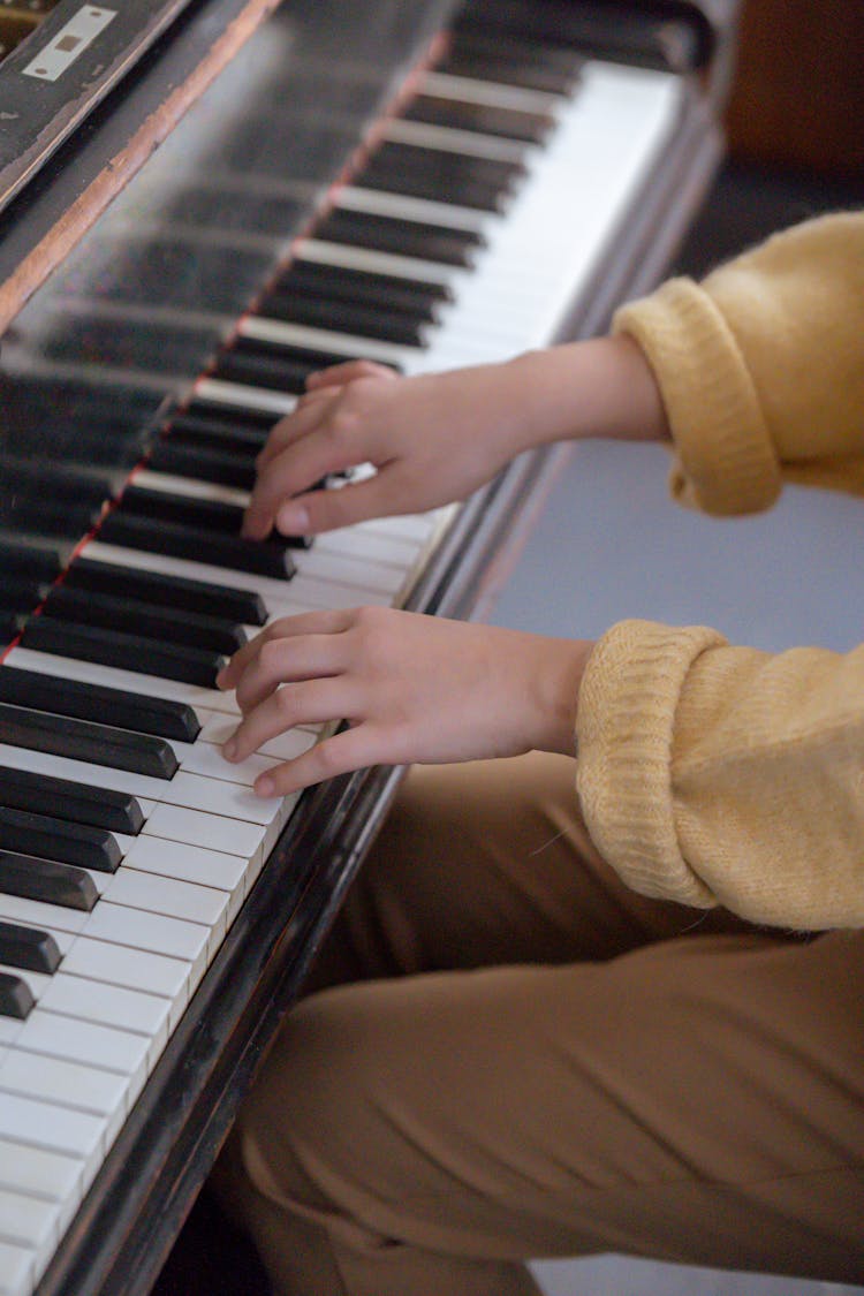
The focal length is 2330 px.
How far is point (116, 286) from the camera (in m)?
1.044
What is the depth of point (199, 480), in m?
1.111
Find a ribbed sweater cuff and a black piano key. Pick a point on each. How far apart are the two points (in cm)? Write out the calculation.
Ribbed sweater cuff: at (636, 753), depth ~ 90.8 cm
Black piano key: at (124, 650), depth ~ 100.7 cm
Difference in the image plane ~ 21.6 cm
Depth difference = 100.7 - 90.8 = 9.9 cm
Total distance = sqrt(difference in the image plane**2 + depth difference**2) = sqrt(21.6**2 + 9.9**2) = 23.8 cm
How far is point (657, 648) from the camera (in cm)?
93.1
